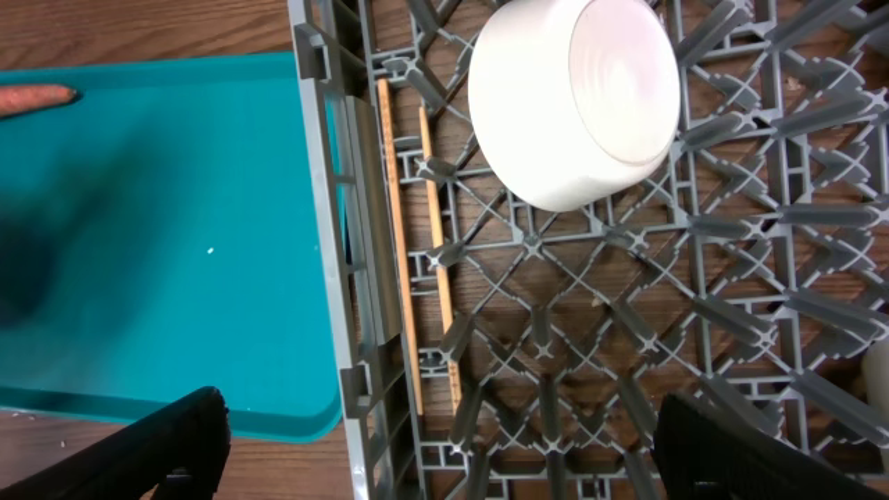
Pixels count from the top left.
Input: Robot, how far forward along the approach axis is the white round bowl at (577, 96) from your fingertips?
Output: 5.5 inches
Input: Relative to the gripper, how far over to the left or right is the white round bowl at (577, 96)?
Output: right: 2.4 inches
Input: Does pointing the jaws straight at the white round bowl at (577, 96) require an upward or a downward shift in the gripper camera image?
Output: up
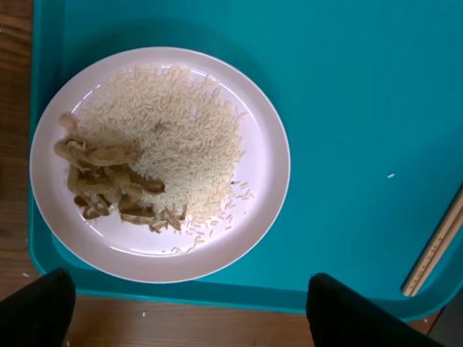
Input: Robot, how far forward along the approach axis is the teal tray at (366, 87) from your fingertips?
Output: 6.6 inches
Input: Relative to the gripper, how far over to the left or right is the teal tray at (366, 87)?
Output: right: 5.1 inches
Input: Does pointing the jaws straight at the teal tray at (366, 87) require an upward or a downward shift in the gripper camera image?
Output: up
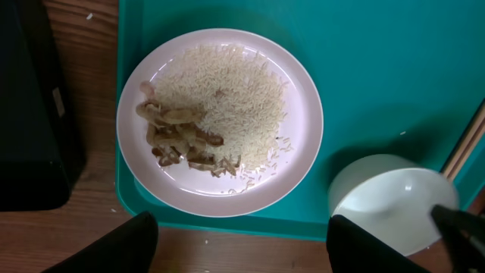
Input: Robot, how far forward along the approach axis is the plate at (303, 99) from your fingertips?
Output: 5.8 inches
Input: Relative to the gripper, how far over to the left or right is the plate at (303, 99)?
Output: right: 2.2 inches
